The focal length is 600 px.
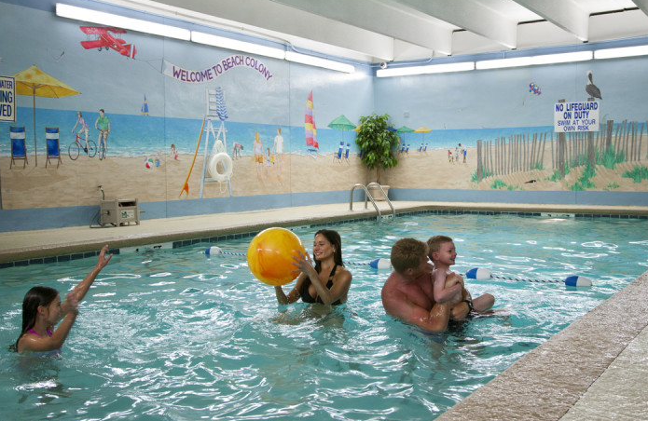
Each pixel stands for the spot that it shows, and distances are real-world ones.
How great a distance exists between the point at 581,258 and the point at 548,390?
5.87m

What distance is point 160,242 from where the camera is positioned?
27.8 feet

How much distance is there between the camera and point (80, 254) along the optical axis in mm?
7624

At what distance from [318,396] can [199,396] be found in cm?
64

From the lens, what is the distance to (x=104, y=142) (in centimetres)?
1039

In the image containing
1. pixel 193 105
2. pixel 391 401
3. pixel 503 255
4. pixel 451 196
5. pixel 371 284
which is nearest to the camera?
pixel 391 401

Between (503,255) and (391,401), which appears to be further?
(503,255)

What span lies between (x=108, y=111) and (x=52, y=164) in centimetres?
137

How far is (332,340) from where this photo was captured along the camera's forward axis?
4.14 metres

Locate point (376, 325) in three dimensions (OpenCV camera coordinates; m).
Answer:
(0.39, 0.86, 4.47)

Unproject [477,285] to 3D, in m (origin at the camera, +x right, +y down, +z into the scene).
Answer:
(1.59, 0.78, 6.14)

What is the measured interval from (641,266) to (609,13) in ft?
26.6

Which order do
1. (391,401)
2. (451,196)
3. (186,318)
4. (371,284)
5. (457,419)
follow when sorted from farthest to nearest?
(451,196)
(371,284)
(186,318)
(391,401)
(457,419)

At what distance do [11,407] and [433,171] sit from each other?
45.3 feet

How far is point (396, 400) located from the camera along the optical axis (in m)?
3.18

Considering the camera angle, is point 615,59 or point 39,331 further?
point 615,59

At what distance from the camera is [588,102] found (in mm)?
13804

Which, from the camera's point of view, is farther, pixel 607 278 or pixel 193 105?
pixel 193 105

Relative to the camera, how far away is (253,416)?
2986mm

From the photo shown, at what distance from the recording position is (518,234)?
10050 mm

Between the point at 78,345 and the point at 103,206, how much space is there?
20.3ft

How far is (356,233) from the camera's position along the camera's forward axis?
10372mm

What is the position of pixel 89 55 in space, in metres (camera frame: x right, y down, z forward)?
(-3.91, -2.59, 10.10)
